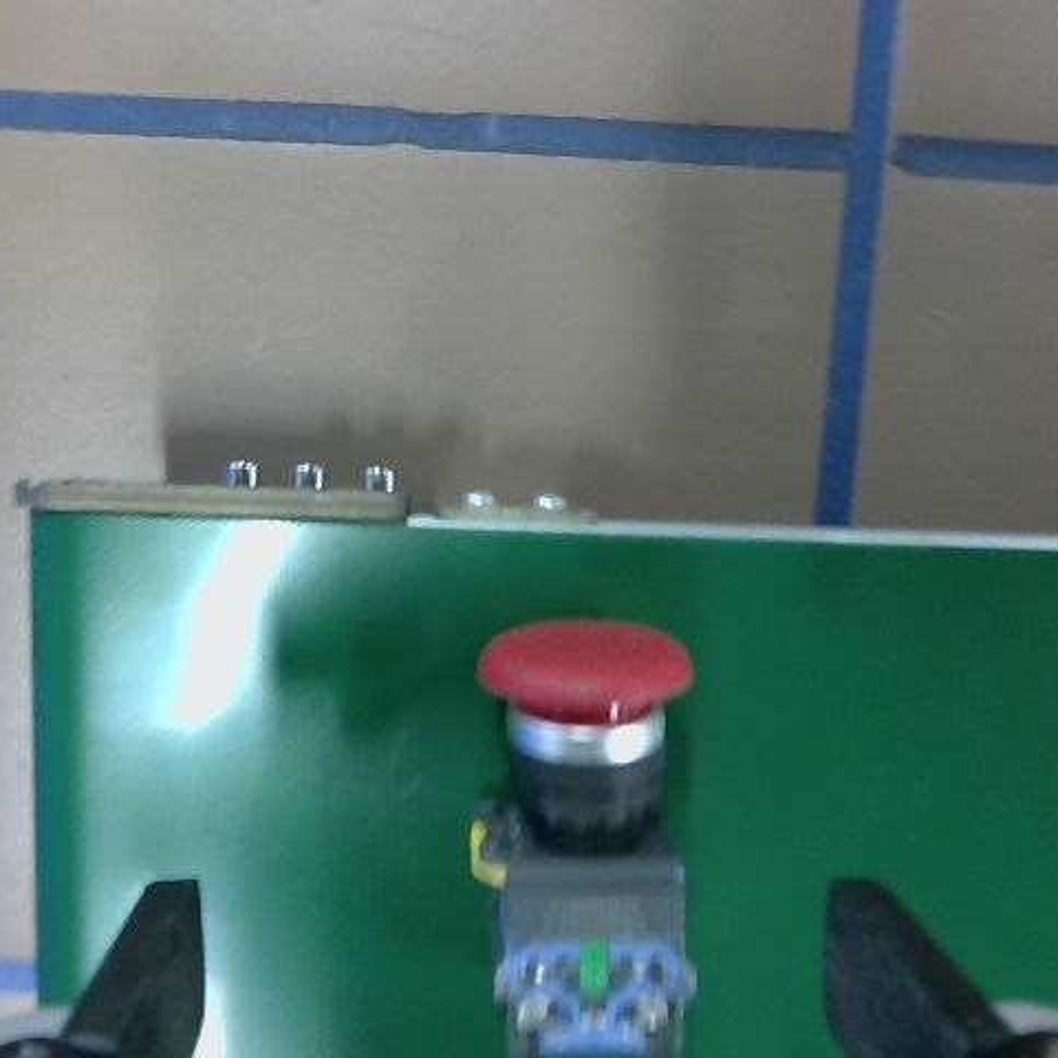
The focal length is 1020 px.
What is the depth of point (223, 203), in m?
0.270
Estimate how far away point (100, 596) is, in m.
0.211
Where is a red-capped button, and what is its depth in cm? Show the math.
Position in the image: (563, 671)
Opposite edges: (479, 672), (691, 672)
Size in the image = 691 - 479 = 212 px
Real size: about 4.3 cm
Depth = focal length * real size / size in the image = 1020 * 4.3 / 212 = 20.7 cm
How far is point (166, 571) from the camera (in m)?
0.209
